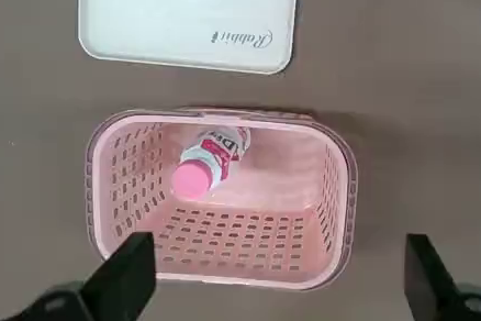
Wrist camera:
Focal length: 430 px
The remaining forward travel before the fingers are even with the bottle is 289 millimetres.
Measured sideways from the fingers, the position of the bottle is 100 millimetres left.
